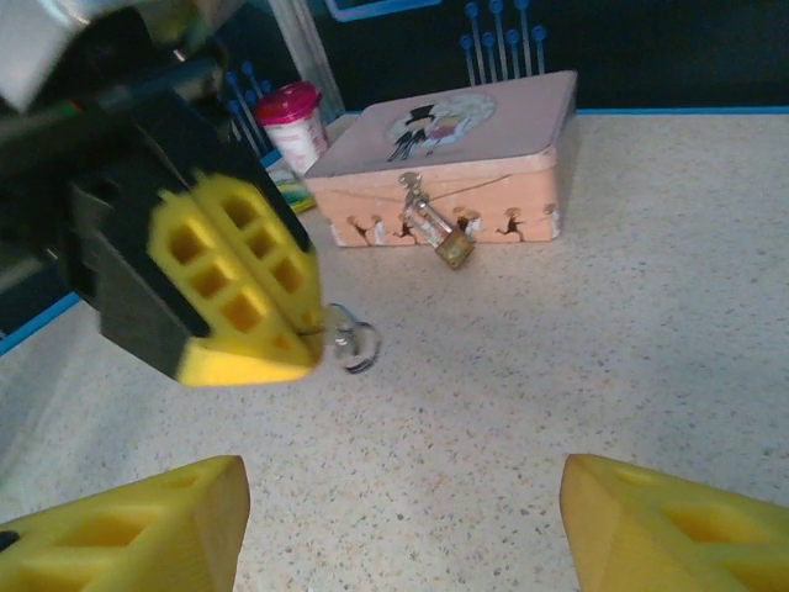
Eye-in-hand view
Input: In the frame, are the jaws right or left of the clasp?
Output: left
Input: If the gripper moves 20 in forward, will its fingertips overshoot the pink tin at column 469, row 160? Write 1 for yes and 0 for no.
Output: 1
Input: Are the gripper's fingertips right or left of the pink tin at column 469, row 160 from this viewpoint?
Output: left
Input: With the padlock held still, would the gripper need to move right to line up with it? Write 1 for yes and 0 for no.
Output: 1
